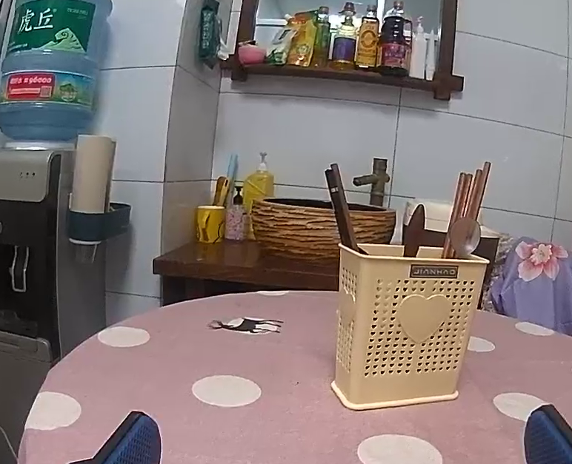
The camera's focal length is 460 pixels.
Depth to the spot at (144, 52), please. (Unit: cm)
roughly 108.3 centimeters
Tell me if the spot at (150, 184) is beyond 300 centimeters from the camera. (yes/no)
no
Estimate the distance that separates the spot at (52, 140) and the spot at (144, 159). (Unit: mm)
roughly 246 millimeters
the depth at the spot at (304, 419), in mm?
roughly 393 millimeters
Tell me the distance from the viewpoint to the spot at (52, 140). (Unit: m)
roughly 0.965 meters
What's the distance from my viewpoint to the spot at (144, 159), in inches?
roughly 43.9 inches
